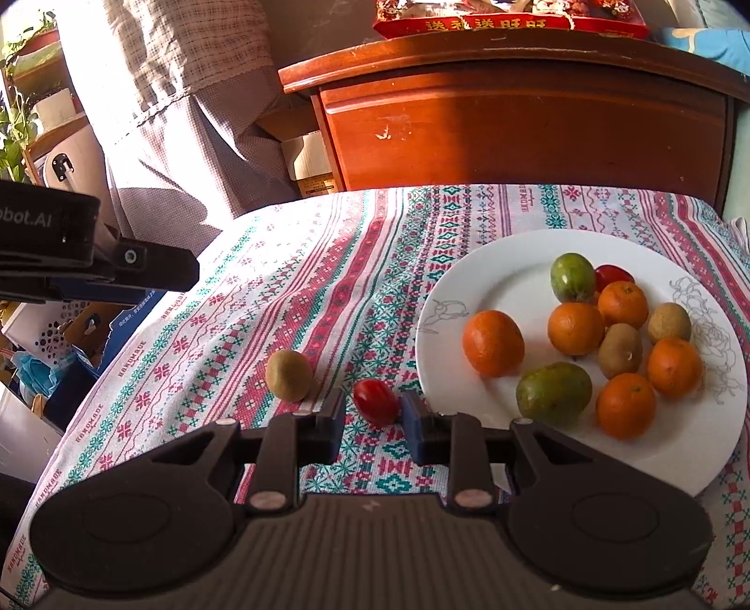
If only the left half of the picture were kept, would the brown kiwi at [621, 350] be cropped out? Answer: yes
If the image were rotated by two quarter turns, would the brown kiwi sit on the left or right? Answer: left
